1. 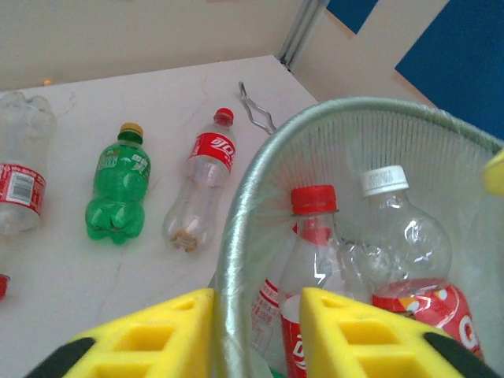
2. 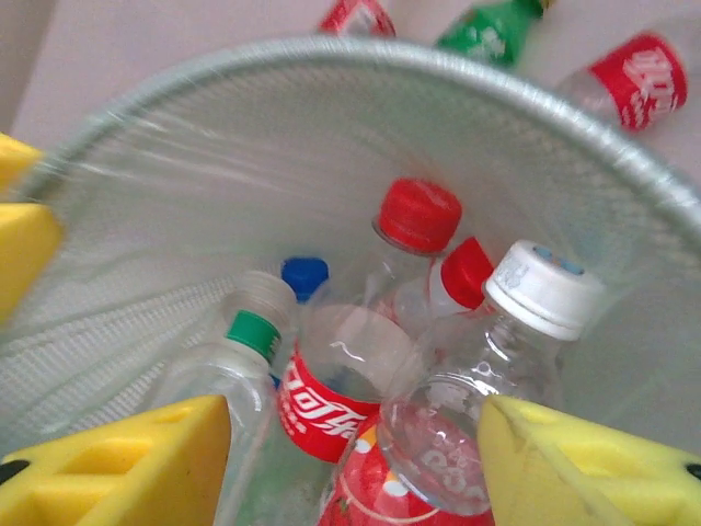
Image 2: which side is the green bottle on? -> right
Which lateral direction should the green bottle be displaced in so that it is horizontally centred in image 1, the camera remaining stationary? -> right
